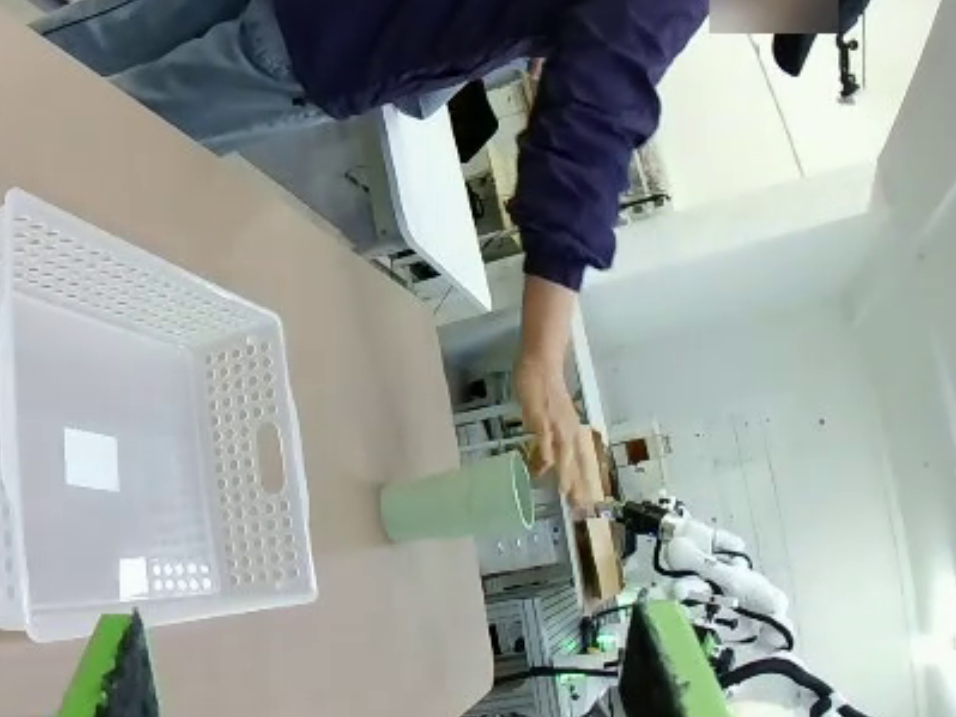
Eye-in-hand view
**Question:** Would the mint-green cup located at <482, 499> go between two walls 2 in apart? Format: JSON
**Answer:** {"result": false}

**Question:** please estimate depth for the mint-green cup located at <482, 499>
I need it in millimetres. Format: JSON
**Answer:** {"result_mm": 892}

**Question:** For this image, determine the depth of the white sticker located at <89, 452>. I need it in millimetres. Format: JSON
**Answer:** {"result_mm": 516}

